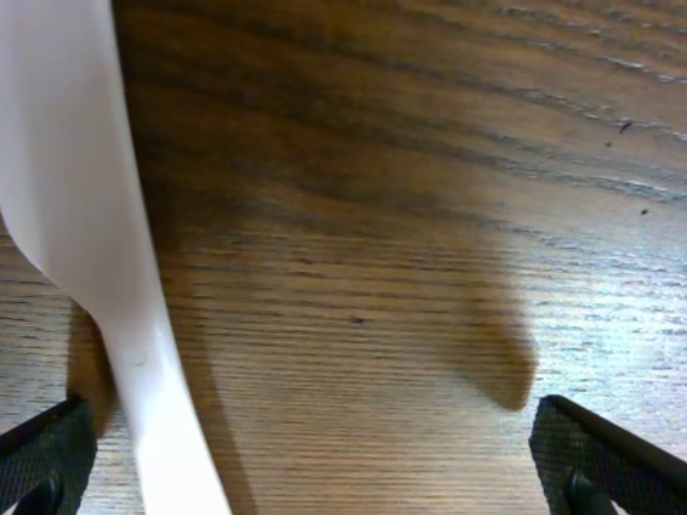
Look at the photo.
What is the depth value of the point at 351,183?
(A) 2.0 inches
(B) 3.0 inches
B

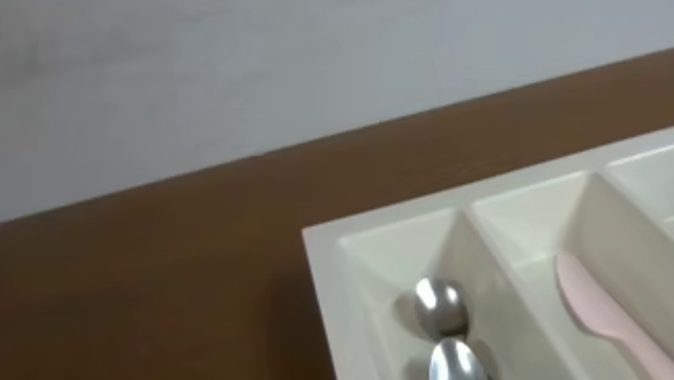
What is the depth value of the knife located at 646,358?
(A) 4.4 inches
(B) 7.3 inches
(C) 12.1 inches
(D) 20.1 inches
C

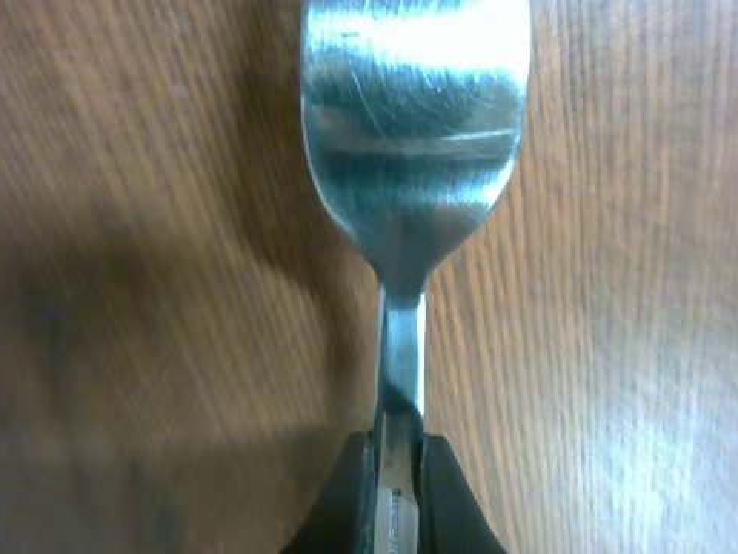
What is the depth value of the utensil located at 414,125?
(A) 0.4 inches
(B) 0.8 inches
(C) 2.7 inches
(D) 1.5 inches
C

